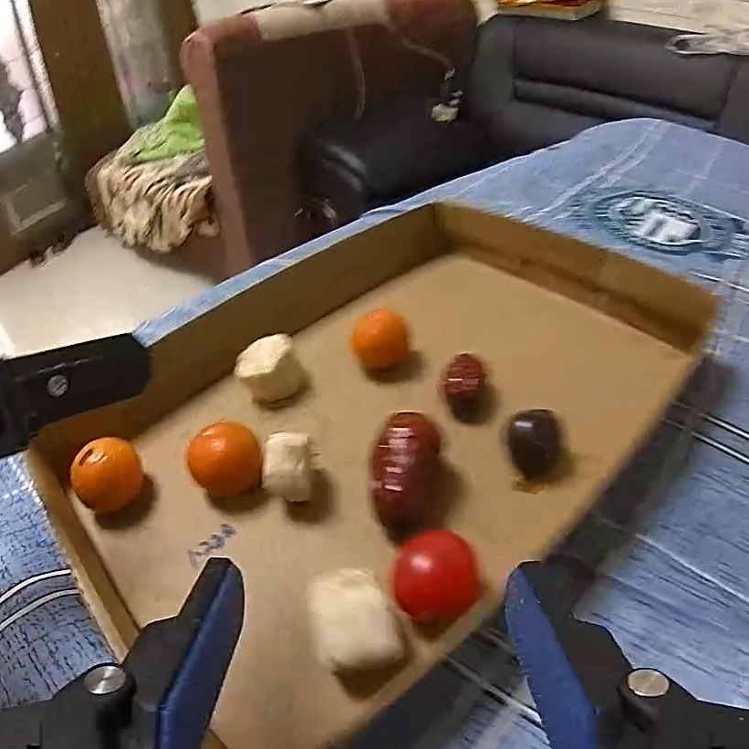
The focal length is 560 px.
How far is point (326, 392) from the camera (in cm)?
27.4
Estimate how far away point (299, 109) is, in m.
1.346
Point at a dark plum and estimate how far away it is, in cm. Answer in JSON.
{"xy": [534, 436], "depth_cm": 21.6}
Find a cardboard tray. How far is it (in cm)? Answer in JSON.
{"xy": [618, 269], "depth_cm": 28.0}
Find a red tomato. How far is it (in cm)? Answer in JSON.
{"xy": [436, 576], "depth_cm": 16.9}
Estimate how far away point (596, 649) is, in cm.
8.1
